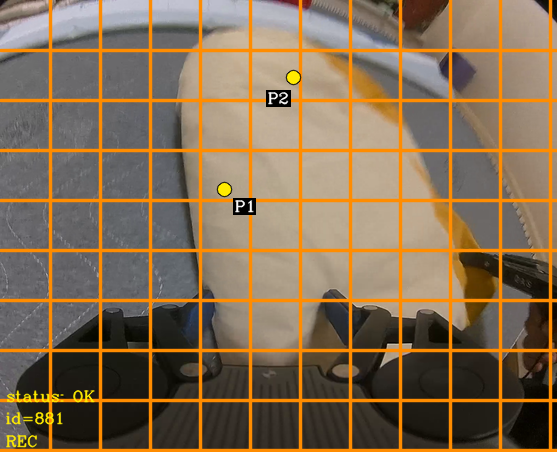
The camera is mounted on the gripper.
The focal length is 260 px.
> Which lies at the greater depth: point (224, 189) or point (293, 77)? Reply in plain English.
Point (293, 77) sits farther back.
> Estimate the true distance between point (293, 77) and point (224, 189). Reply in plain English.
About 13.6 cm, straight-line.
